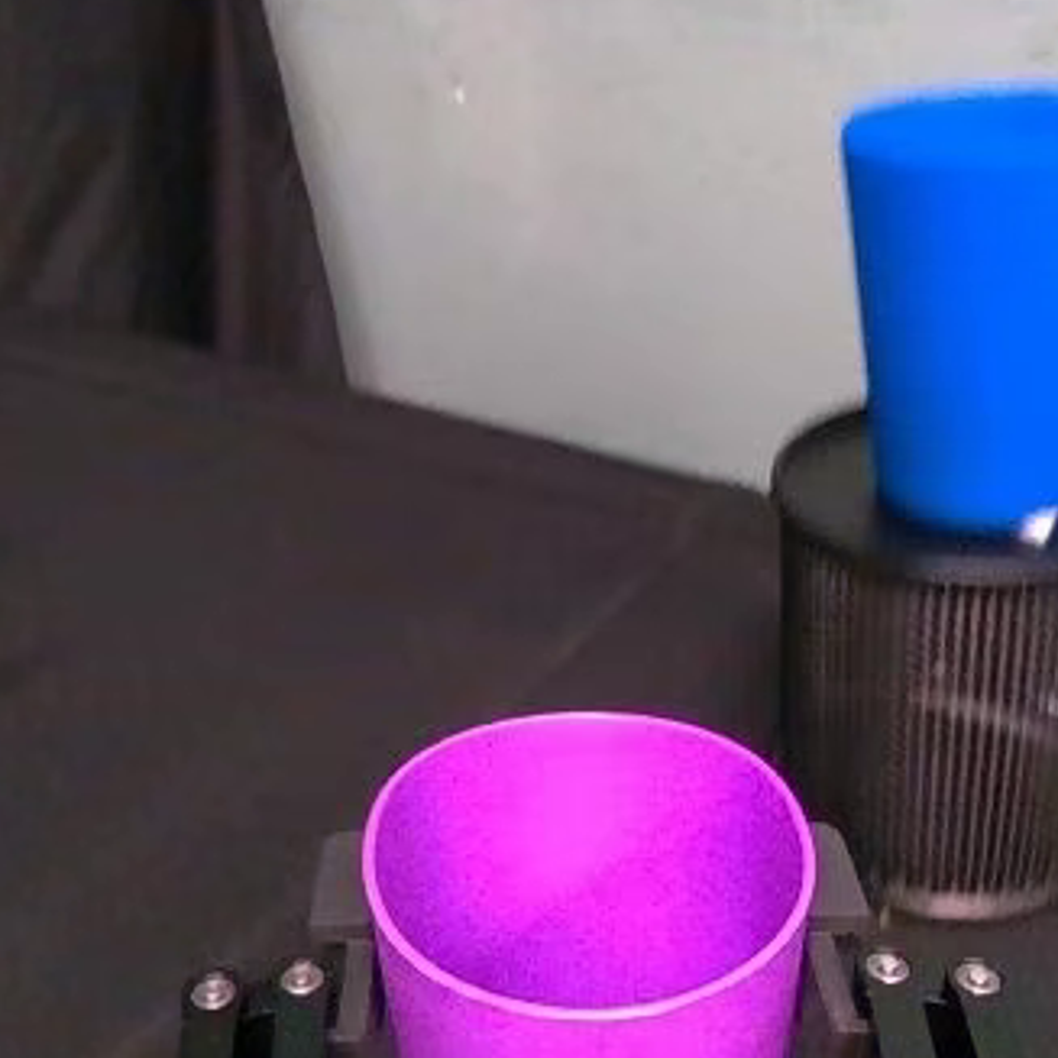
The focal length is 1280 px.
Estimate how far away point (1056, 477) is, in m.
0.27
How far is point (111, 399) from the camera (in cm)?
64.2
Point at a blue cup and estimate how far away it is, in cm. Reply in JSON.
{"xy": [998, 198], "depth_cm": 23.2}
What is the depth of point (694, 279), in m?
0.80
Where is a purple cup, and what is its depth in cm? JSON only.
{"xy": [590, 884], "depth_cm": 16.7}
